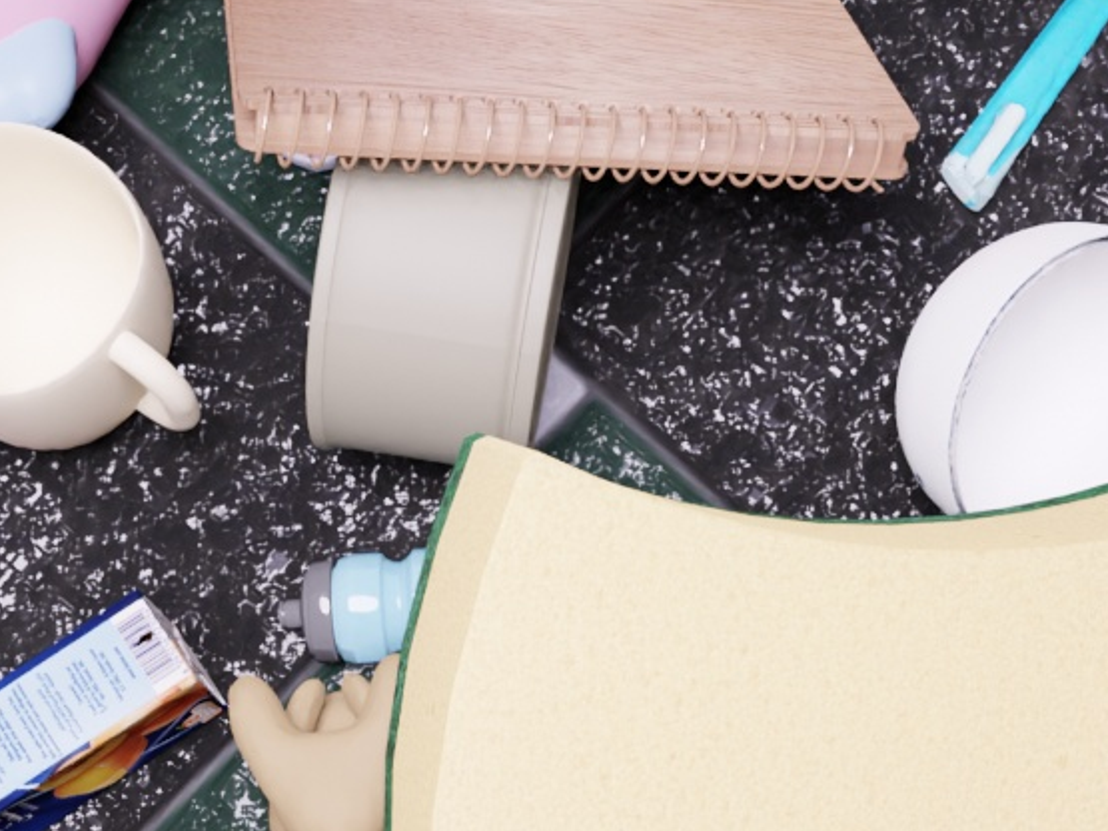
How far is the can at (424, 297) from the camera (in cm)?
62.6
